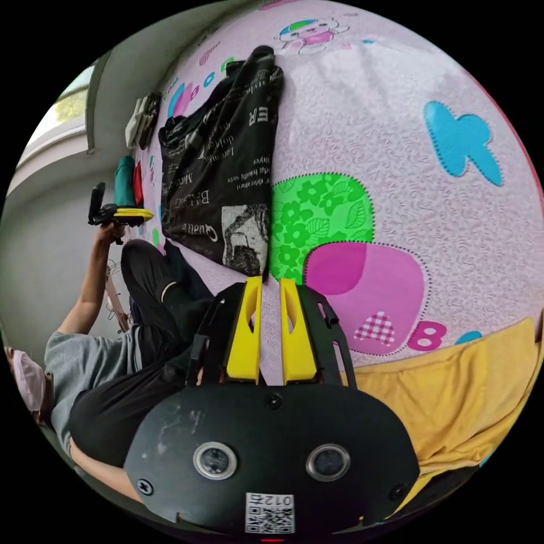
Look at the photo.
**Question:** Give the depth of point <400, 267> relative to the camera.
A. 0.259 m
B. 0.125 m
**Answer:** B

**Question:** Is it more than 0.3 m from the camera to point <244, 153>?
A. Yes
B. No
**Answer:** B

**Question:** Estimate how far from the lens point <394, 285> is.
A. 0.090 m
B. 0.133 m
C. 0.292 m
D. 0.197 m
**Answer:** B

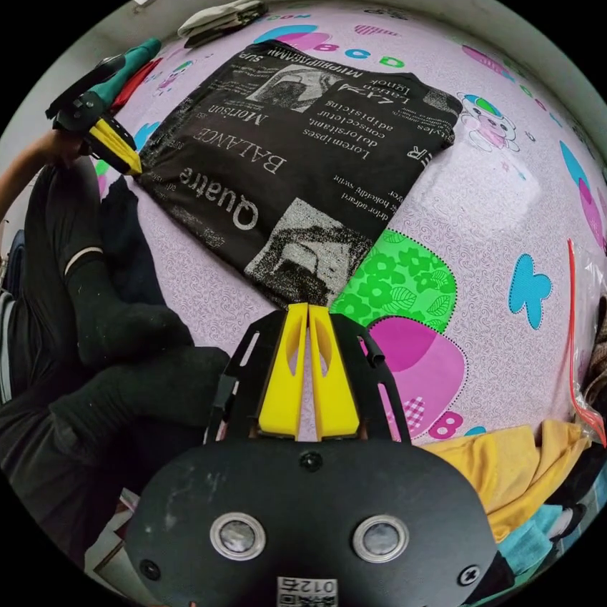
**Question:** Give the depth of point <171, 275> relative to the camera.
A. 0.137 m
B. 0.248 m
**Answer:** B

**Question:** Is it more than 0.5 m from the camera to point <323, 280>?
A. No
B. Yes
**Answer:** A

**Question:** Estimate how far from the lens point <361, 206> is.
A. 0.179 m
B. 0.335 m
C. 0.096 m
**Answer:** A

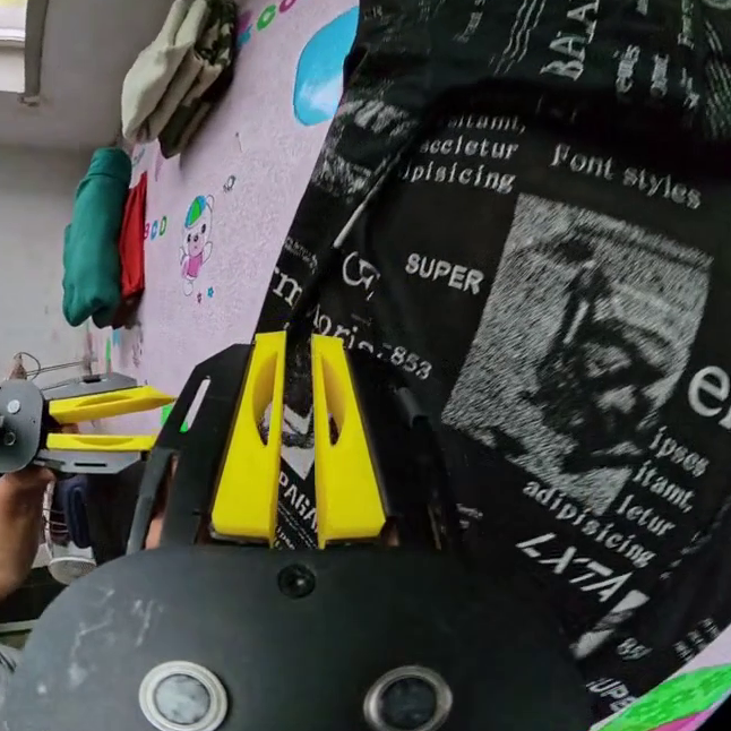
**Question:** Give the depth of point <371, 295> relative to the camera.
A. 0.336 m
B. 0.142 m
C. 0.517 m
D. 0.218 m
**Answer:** D

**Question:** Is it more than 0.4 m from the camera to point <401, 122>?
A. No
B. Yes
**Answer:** A

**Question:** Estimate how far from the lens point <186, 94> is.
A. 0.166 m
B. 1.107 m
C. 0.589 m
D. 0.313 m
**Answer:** D

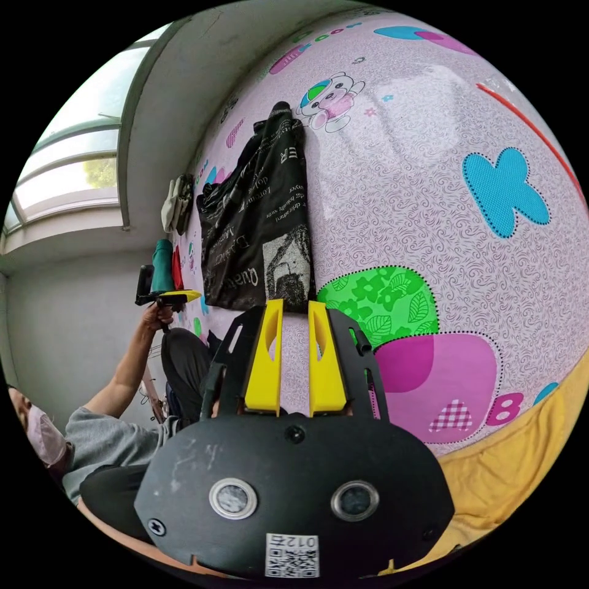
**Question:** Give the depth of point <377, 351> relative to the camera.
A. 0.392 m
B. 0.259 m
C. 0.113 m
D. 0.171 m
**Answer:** D

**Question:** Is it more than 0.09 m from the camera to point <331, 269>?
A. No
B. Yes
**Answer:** B

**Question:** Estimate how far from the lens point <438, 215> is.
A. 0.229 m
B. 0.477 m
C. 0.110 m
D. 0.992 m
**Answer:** C

